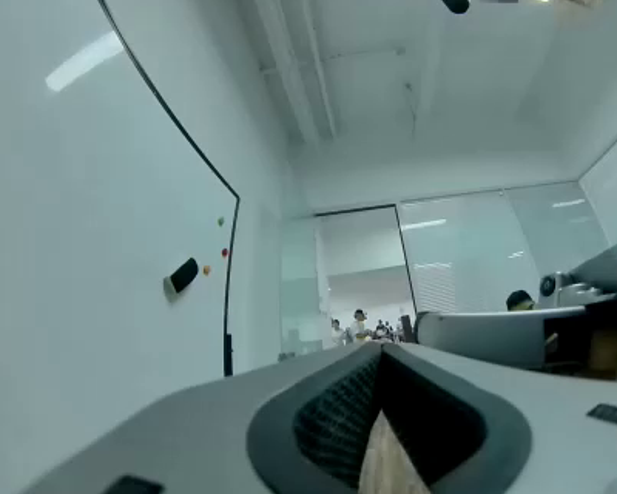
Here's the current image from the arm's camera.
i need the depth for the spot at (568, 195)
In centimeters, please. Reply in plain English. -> The spot at (568, 195) appears at a camera distance of 147.3 centimeters.
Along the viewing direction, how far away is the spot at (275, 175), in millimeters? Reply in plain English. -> The spot at (275, 175) is at a depth of 2199 millimeters.
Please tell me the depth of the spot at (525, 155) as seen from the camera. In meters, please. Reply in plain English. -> The camera is separated from the spot at (525, 155) by 1.777 meters.
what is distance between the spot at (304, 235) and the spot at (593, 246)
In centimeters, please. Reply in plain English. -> The spot at (593, 246) lies at a distance from the spot at (304, 235) of about 295.9 centimeters.
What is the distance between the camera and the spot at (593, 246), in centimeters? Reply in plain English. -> The estimated depth of the spot at (593, 246) from the camera is 124.8 centimeters.
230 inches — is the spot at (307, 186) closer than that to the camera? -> Yep
